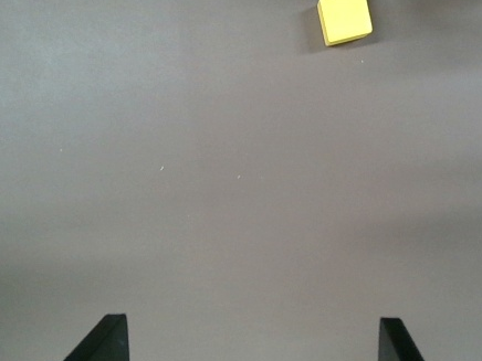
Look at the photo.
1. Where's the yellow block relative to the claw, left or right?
right
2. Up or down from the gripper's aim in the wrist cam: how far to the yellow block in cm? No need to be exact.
up 20 centimeters
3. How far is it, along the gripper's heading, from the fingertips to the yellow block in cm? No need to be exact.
roughly 32 centimeters
